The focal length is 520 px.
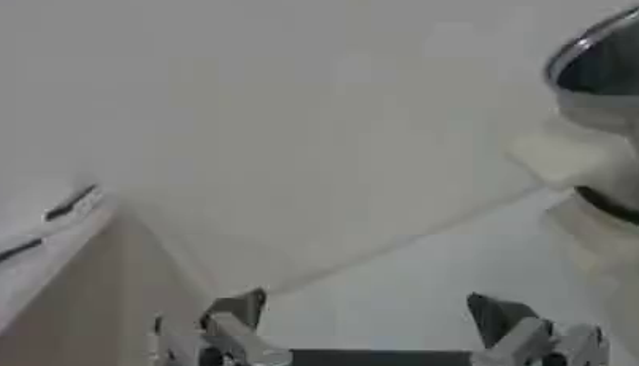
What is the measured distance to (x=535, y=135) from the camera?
1.036ft

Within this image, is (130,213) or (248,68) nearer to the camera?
(248,68)

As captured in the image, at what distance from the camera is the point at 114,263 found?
707 millimetres

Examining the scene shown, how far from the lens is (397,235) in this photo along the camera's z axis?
2.264 feet

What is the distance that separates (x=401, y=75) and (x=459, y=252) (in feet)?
0.729

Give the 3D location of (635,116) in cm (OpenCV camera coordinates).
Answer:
(15.4, -3.2, 24.7)

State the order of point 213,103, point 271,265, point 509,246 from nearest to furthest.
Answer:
1. point 509,246
2. point 213,103
3. point 271,265

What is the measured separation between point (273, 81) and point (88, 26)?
220 mm

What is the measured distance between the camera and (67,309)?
724mm

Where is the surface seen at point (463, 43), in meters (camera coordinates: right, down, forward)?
(0.171, -0.165, 0.608)

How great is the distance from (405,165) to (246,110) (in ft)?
0.684

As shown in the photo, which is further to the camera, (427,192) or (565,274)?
(427,192)

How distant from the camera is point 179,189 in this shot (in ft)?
2.204

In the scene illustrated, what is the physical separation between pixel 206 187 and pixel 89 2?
0.252 meters

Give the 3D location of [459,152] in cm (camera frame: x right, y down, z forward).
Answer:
(17.7, -3.8, 65.2)

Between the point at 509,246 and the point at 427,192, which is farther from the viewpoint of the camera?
the point at 427,192

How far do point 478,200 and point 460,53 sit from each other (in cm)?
19.1

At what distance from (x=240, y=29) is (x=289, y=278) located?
329mm

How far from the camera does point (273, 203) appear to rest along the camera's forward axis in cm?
67.8

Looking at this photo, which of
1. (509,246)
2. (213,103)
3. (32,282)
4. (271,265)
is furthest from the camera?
(271,265)

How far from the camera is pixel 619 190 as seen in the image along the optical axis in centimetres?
28.3

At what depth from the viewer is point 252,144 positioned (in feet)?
2.138

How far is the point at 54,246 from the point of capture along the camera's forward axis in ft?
1.784
